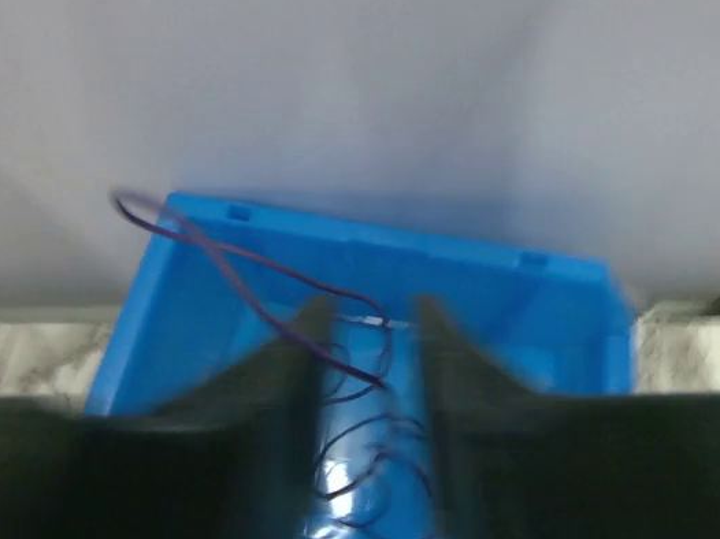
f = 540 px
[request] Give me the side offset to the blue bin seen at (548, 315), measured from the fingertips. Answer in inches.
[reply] Right: 3.4in.
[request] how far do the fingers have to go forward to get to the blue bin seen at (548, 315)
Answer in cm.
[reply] 6.7cm.
